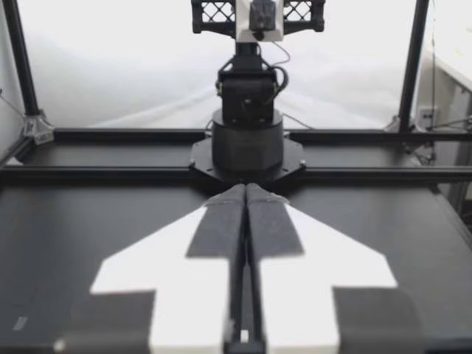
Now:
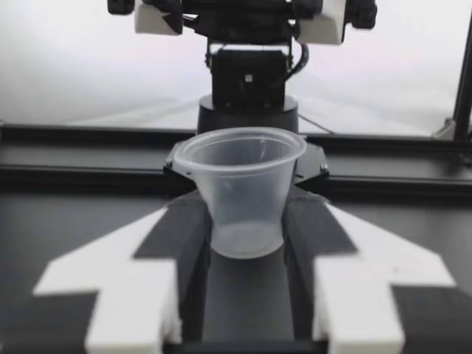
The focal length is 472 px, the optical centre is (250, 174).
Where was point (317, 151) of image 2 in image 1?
[298, 147]
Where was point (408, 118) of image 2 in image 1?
[367, 112]
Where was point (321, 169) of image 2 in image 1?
[300, 163]
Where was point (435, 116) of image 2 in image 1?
[386, 111]
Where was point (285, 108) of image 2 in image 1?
[274, 123]
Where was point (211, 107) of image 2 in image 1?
[222, 123]
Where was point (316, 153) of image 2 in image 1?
[297, 149]
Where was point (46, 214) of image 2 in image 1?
[116, 204]
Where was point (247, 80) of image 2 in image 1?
[247, 101]
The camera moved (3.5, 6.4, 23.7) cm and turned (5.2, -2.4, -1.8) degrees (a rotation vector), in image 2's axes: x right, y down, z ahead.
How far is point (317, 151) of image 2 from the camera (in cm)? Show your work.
In image 1: (298, 147)
Lens distortion: small
With the camera's turn undone = (298, 147) rotated by (-5.2, 2.4, 1.8) degrees = (318, 192)
Disparity in y = 192 - 151 = 41 px
Pixels from centre = 192 - 174 = 18 px
Depth = (focal length * move down - pixels from centre * move ahead) / disparity = (472 * 6.4 - 18 * 23.7) / 41 = (3020.8 - 426.6) / 41 = 2594.2 / 41 = 63.3 cm
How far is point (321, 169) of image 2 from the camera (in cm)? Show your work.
In image 1: (300, 163)
Lens distortion: small
With the camera's turn undone = (300, 163) rotated by (-5.2, 2.4, 1.8) degrees = (320, 208)
Disparity in y = 208 - 169 = 39 px
Pixels from centre = 208 - 174 = 34 px
Depth = (focal length * move down - pixels from centre * move ahead) / disparity = (472 * 6.4 - 34 * 23.7) / 39 = (3020.8 - 805.8) / 39 = 2215 / 39 = 56.8 cm
